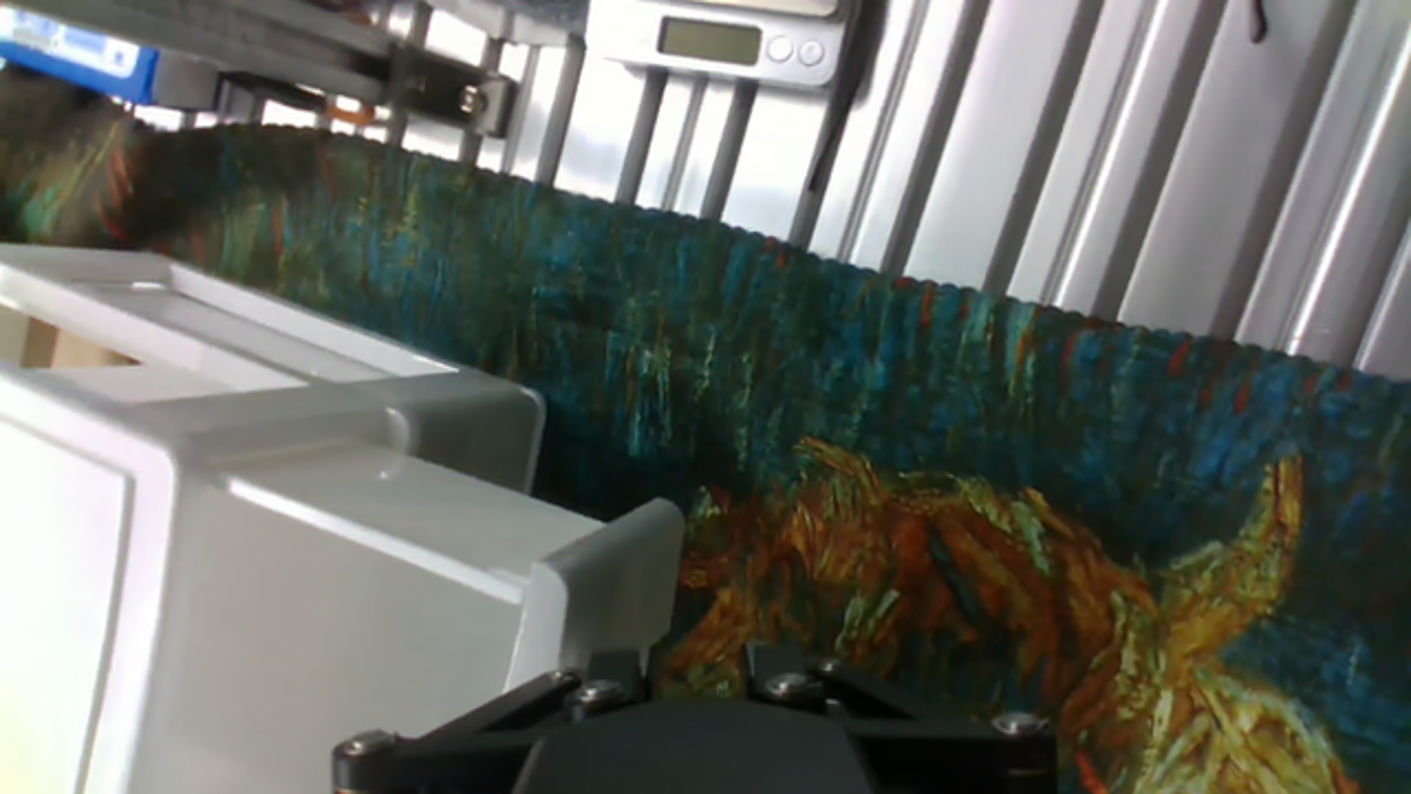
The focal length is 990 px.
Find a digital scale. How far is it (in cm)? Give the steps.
Location: (757, 40)
Opposite edges: (589, 44), (843, 44)
Apparent size = 843 − 589 = 254 px
Physical size ≈ 10.5 cm
Distance = focal length × physical size / apparent size = 990 × 10.5 / 254 = 40.9 cm
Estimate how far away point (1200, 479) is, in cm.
36.1
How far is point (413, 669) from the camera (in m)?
0.256
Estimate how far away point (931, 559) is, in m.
0.394
